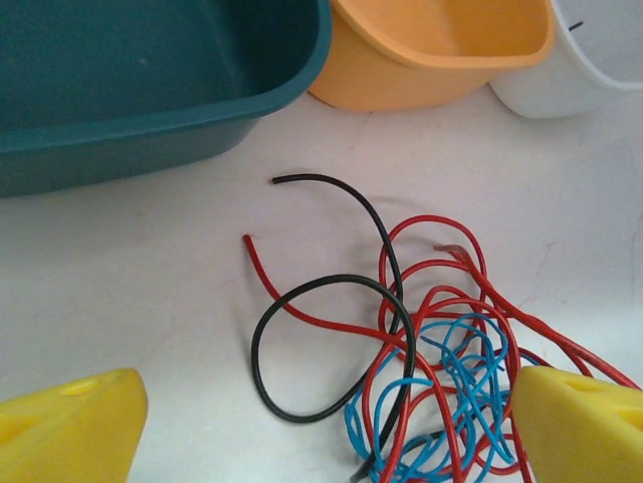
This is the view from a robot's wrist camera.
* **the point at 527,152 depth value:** 29.7 centimetres.
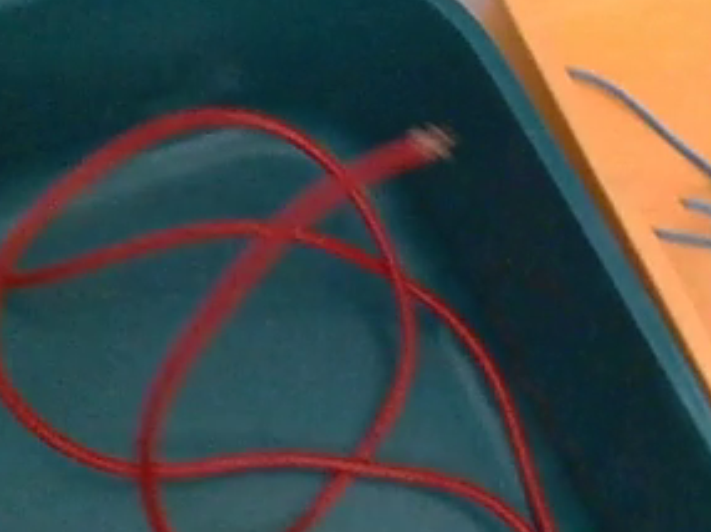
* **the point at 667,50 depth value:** 29.9 centimetres.
